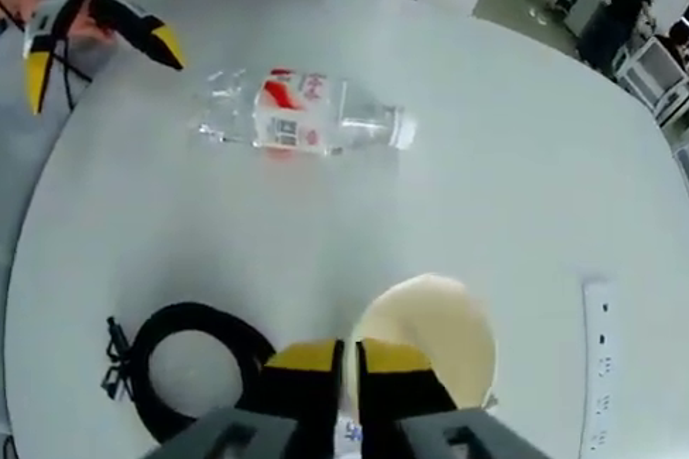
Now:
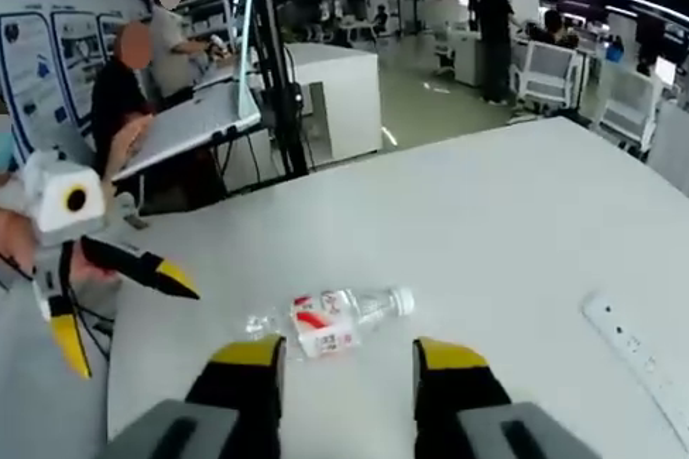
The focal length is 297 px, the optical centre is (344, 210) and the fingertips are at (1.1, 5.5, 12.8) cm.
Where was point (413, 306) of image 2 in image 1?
[411, 142]
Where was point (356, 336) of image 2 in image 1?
[325, 140]
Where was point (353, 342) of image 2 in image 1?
[318, 147]
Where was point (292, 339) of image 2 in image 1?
[247, 111]
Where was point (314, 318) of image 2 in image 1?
[283, 94]
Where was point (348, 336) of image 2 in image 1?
[313, 134]
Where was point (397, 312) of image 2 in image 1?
[388, 138]
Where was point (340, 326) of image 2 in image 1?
[311, 118]
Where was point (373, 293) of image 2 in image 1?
[374, 103]
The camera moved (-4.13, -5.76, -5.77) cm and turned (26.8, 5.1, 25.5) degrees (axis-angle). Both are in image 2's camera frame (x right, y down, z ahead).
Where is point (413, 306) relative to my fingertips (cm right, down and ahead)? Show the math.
Same point in image 1: (411, 142)
Lens distortion: too large to triangulate
Depth ≈ 27.9 cm
Right of the camera ≈ 6.9 cm
Down from the camera ≈ 9.6 cm
From the fingertips = (right, down, depth) - fingertips = (6.9, 9.6, 27.9) - (1.1, 5.5, 12.8) = (5.8, 4.1, 15.1) cm
Is that point where the fingertips would close? no
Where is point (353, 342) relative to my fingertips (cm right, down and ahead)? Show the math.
Same point in image 1: (318, 147)
Lens distortion: small
Without the rotation = (318, 147) rotated by (-26.8, -5.1, -25.5) degrees = (297, 309)
Shift in x = 297 - 353 = -56 px
Pixels from centre = 297 - 344 = -47 px
Depth = (focal length * move right - pixels from centre * move ahead) / shift = (297 * (-4.13) - (-47) * (-5.77)) / (-56) = (-1226.61 - 271.19) / (-56) = -1497.8 / (-56) = 26.7 cm
Right of the camera ≈ 0.9 cm
Down from the camera ≈ 12.9 cm
From the fingertips = (right, down, depth) - fingertips = (0.9, 12.9, 26.7) - (1.1, 5.5, 12.8) = (-0.2, 7.4, 13.9) cm
Is that point where the fingertips would close? no
